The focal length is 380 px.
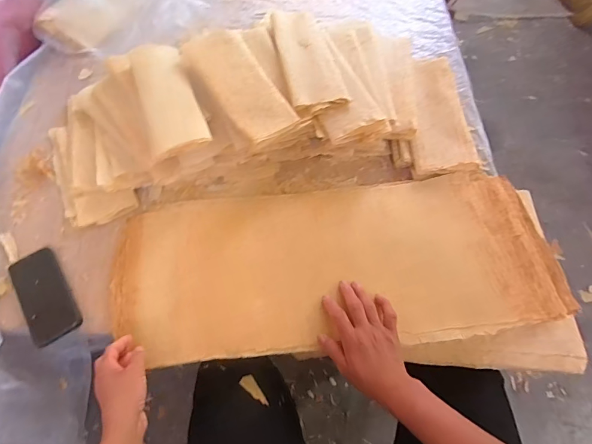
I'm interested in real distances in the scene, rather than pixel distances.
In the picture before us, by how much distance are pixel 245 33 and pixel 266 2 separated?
0.299 meters

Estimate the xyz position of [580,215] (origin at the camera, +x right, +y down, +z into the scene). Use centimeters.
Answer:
(89.9, -2.1, 130.8)

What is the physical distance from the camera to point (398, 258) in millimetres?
655

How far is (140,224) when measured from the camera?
65.6cm

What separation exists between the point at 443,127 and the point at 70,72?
0.848 m

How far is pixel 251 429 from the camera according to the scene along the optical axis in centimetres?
57.0

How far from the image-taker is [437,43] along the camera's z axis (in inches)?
37.24

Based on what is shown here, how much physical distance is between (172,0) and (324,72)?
42.9 centimetres

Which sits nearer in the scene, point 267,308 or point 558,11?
point 267,308

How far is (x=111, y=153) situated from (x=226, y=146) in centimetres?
23.1

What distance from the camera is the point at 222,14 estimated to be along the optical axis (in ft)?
3.180

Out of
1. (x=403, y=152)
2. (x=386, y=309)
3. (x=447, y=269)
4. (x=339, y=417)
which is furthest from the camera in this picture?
(x=339, y=417)

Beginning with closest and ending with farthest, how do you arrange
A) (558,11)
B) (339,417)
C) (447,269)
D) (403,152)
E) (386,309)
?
1. (386,309)
2. (447,269)
3. (403,152)
4. (339,417)
5. (558,11)

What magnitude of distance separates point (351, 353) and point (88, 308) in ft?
1.398

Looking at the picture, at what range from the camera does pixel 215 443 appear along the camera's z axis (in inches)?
22.00

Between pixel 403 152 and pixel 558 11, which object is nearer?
pixel 403 152

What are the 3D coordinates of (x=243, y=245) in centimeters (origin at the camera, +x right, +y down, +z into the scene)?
(-8.9, 4.0, 62.6)

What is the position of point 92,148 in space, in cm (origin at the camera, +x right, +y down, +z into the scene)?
(-40.5, -14.6, 71.0)

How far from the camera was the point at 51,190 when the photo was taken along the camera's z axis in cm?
68.5

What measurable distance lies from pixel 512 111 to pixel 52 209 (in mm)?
1624

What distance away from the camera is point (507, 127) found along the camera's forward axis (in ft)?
5.187

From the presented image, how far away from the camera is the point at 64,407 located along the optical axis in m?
0.623
